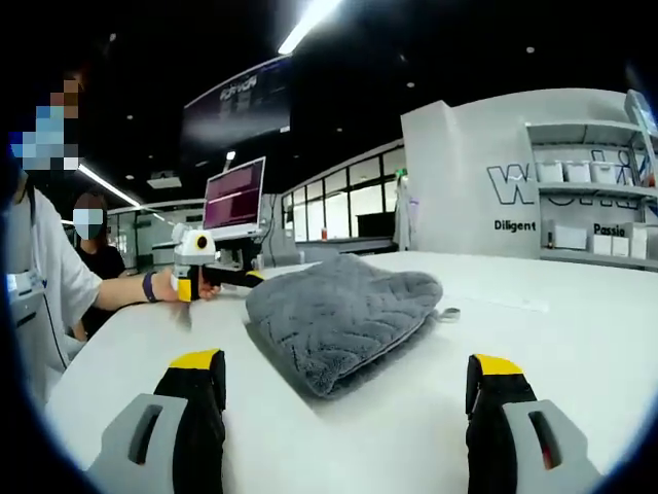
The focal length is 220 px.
Need to know if the spot at (429, 192) is further from the camera than the spot at (385, 402). Reply YES or NO. YES.
Need to know if the spot at (451, 186) is further from the camera than the spot at (342, 402). Reply YES or NO. YES.
Need to know if the spot at (475, 118) is further from the camera than the spot at (346, 259). Reply YES or NO. YES.
Give the depth of the spot at (324, 256) relative to the camera. No need to be exact. Approximately 2.6 m.
Measure the spot at (342, 402) to the spot at (324, 256), straight line. No need to be exact. Approximately 2.4 m.
Estimate the distance that separates the spot at (451, 186) and the spot at (346, 259). No need to be exact. Approximately 2.6 m.
If you measured straight from the spot at (475, 118) to the spot at (385, 402) with a ruler, what would you get? No need to be exact. Approximately 3.1 m.
